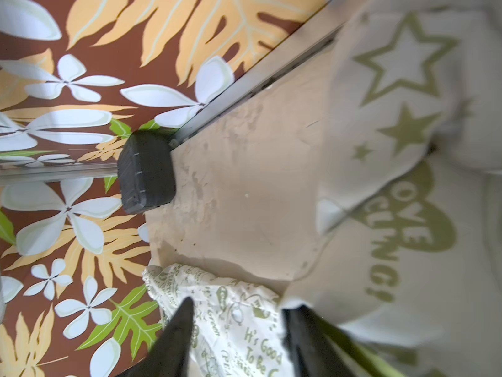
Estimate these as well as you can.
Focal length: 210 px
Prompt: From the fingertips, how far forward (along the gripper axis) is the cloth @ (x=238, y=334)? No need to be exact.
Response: Still 0.09 m.

